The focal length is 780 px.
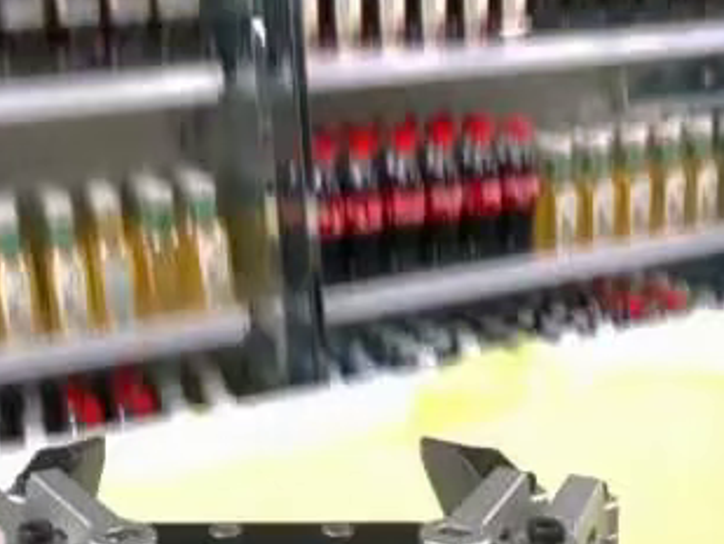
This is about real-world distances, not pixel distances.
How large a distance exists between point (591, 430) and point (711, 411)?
80mm

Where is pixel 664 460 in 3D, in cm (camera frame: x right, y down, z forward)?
(16.2, 10.3, 45.9)

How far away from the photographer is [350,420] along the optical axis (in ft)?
1.612

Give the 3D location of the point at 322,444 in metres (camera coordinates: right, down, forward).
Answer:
(-0.025, 0.102, 0.463)

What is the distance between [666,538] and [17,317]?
66.0 centimetres

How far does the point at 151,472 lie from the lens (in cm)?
42.6

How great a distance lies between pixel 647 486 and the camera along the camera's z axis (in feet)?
1.420

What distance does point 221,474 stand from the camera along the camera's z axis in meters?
0.428

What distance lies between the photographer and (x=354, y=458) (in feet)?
1.481

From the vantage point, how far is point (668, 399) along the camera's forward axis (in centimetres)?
53.0

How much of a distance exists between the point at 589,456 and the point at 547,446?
0.073 ft

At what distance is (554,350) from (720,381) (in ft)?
0.341

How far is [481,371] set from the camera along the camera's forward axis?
1.840ft

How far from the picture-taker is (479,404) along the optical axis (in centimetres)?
51.6

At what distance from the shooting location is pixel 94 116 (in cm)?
104.1

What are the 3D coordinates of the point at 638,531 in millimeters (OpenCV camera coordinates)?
(127, 122, 393)

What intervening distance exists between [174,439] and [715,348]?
0.400 metres
